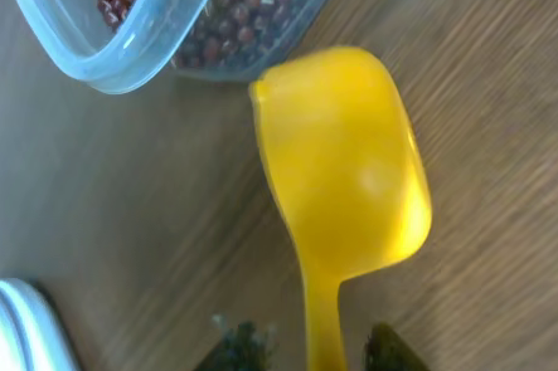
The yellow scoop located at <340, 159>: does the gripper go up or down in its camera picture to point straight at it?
up
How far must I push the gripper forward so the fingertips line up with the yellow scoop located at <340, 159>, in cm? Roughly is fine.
3
